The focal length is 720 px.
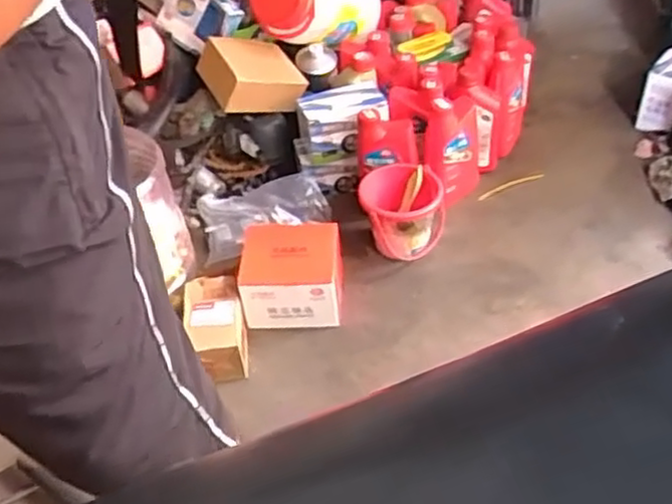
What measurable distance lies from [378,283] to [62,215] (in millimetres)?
970

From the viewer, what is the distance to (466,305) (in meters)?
1.27

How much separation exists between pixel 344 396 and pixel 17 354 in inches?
29.01

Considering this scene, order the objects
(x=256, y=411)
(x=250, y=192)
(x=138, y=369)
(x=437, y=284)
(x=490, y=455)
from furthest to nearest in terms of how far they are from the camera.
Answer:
(x=250, y=192), (x=437, y=284), (x=256, y=411), (x=138, y=369), (x=490, y=455)

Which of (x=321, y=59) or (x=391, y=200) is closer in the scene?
(x=391, y=200)

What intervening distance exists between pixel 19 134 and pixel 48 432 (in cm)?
22.5

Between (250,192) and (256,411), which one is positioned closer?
(256,411)

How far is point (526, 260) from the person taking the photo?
4.354 feet

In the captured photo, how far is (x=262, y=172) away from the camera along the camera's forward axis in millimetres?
1496

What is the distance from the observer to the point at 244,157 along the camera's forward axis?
150.4 cm

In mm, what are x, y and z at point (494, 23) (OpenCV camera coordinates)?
(339, -488, 1516)

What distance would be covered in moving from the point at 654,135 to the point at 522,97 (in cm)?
28.6

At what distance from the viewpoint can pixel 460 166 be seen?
1.42m

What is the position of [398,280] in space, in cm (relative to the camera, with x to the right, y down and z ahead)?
(12.0, 5.5, 137.8)

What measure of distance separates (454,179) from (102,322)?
101.3 cm

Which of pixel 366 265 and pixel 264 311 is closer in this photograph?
pixel 264 311

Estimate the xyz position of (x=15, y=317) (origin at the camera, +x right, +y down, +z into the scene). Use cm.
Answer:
(-20.6, 4.2, 47.0)

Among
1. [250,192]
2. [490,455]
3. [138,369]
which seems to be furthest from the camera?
[250,192]

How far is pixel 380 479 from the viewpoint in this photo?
0.25 m

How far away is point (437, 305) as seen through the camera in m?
1.28

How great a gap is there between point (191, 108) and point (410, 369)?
0.70 meters

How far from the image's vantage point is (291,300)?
3.958 feet

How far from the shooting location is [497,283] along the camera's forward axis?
1.28 metres
